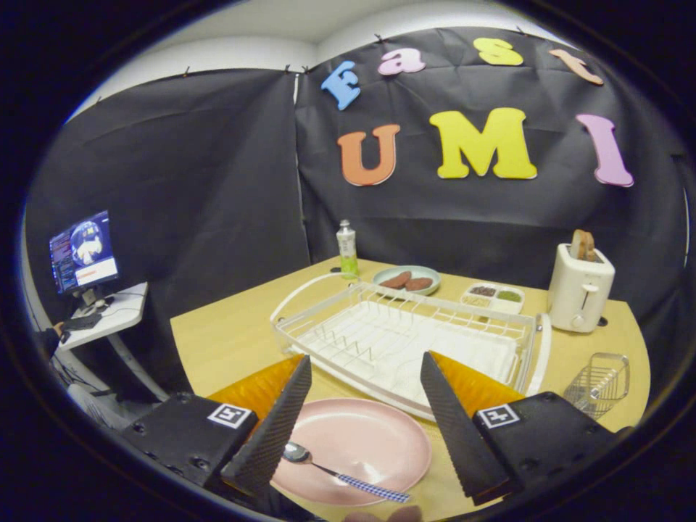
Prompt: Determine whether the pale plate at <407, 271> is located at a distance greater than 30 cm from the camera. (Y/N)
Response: Y.

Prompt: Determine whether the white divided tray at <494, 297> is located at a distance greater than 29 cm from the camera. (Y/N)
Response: Y.

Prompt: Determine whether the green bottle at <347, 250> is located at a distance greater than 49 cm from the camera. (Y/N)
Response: Y.

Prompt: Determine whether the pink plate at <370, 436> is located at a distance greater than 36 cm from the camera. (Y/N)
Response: N.

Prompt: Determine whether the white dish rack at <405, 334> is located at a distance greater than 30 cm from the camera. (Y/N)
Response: Y.

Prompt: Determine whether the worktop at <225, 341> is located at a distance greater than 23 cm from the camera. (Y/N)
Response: Y.

